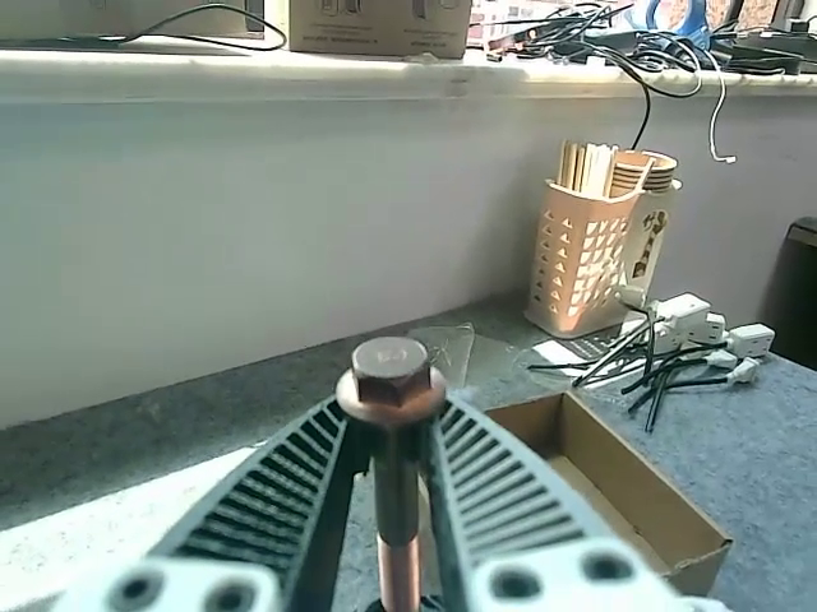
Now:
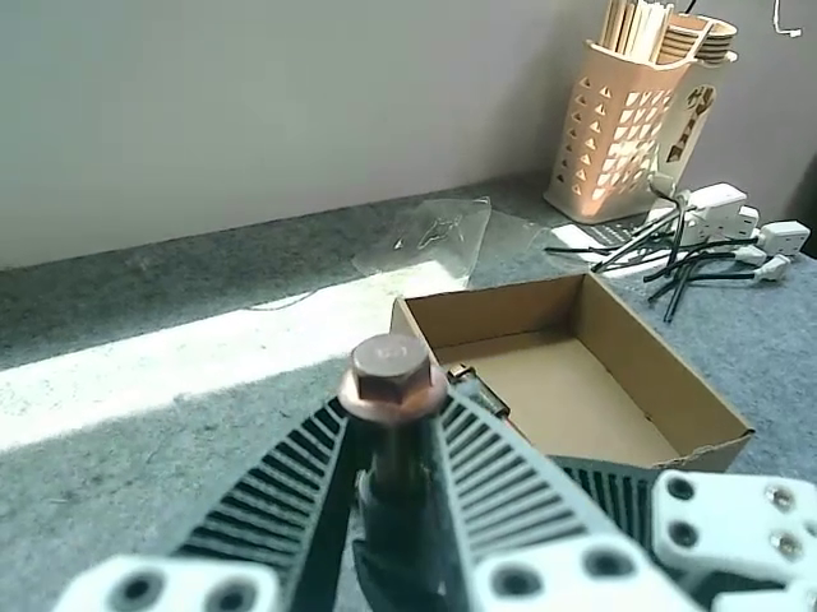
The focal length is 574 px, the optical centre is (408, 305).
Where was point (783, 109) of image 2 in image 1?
[739, 216]
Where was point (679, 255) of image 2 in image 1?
[655, 364]
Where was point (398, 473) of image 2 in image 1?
moved
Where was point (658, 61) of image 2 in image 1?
[610, 195]
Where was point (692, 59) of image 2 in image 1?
[640, 190]
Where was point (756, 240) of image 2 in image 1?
[725, 344]
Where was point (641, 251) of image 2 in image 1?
[619, 362]
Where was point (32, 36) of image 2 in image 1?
[59, 218]
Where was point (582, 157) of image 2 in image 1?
[554, 279]
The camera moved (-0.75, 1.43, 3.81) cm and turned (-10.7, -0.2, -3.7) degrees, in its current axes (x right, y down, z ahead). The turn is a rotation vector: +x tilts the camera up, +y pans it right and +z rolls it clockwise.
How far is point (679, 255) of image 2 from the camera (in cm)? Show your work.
Match in image 1: (655, 364)
Lens distortion: small
Without the rotation = (655, 364) rotated by (10.7, 0.2, 3.7) degrees = (655, 272)
Shift in x = 655 - 679 = -24 px
Pixels from centre = 655 - 408 = 247 px
Depth = (focal length * move right - pixels from centre * move ahead) / shift = (574 * (-0.75) - 247 * 3.81) / (-24) = (-430.5 - 941.07) / (-24) = -1371.57 / (-24) = 57.1 cm
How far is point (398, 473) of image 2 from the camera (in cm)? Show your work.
Match in image 1: it moved, so can't triangulate
Depth by eye ~ 12.1 cm
